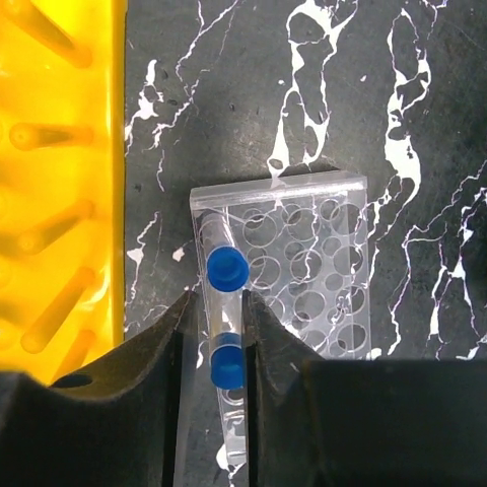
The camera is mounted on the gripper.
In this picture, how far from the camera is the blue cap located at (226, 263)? I'd estimate 5 inches.
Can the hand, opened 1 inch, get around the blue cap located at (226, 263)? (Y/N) Y
